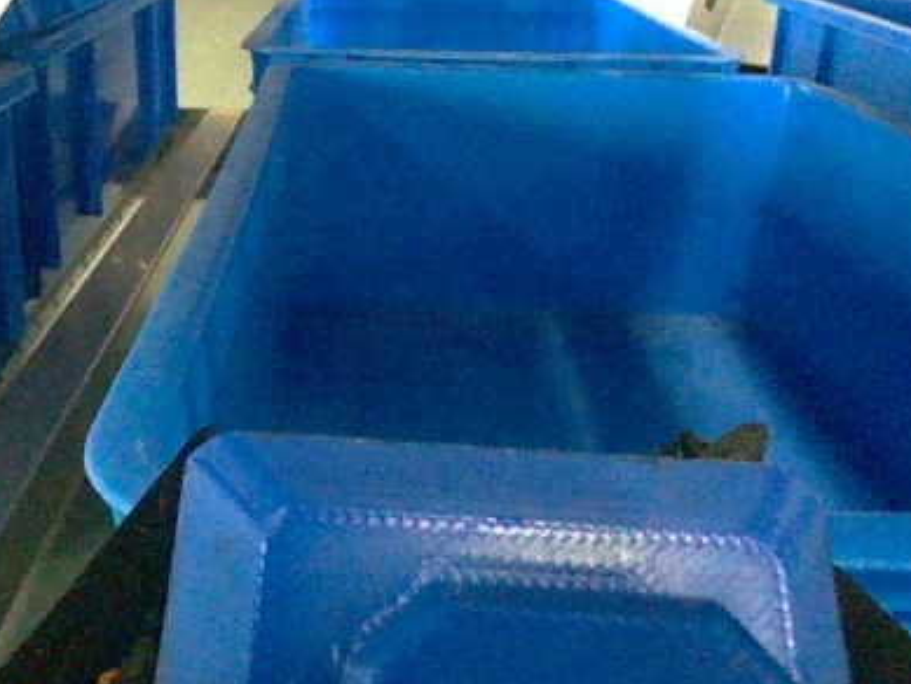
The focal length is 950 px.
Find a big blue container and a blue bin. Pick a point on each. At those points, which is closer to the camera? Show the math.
Big blue container: at (432, 621), depth ≈ 5.9 cm
Blue bin: at (411, 24), depth ≈ 99.6 cm
Depths: 5.9 < 99.6
Closer: big blue container
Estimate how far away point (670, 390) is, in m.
0.534
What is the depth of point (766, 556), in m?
0.061
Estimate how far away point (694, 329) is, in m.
0.595
